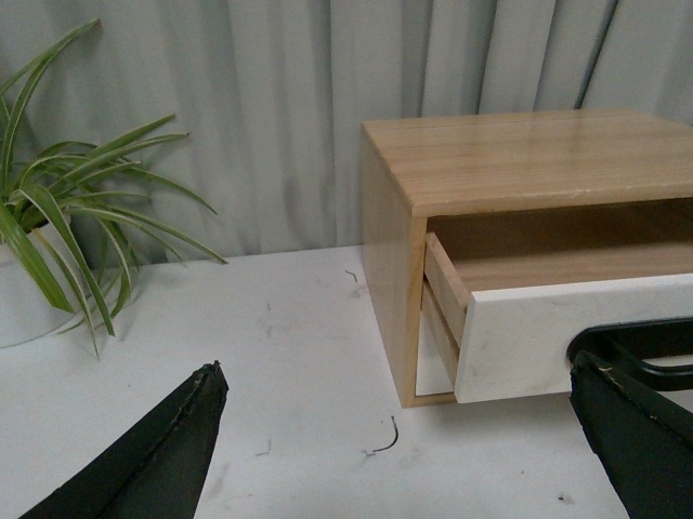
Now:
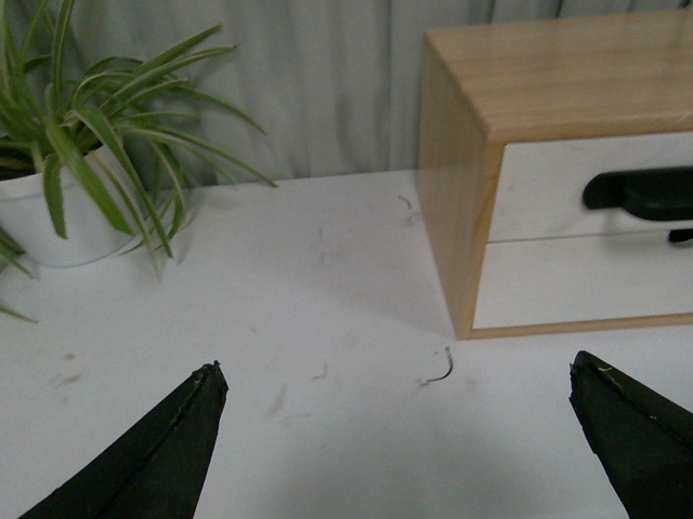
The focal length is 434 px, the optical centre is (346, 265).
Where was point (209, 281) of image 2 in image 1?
[152, 358]
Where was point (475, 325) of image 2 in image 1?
[418, 392]
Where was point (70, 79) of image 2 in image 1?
[21, 161]
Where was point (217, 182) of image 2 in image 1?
[166, 259]
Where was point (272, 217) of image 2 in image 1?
[220, 293]
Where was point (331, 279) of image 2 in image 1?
[278, 352]
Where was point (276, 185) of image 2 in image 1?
[226, 262]
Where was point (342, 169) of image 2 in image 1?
[291, 246]
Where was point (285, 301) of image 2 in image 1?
[230, 376]
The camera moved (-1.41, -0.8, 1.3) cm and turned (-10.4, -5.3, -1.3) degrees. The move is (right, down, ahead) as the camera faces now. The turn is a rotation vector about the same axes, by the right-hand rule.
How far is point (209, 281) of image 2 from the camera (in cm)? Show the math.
Match in image 1: (152, 358)
Lens distortion: small
Corrected for the turn = (152, 358) rotated by (10.4, 5.3, 1.3) degrees = (201, 272)
Shift in y = 272 - 281 = -9 px, too small to triangulate
Estimated depth ≈ 46.3 cm
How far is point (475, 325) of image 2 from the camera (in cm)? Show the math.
Match in image 1: (418, 392)
Lens distortion: small
Corrected for the turn = (418, 392) rotated by (10.4, 5.3, 1.3) degrees = (455, 313)
Shift in x = 455 - 475 = -20 px
Pixels from centre = 455 - 346 = 109 px
Depth = (focal length * move right - pixels from centre * move ahead) / shift = (434 * (-1.41) - 109 * 1.3) / (-20) = (-611.94 - 141.7) / (-20) = -753.64 / (-20) = 37.7 cm
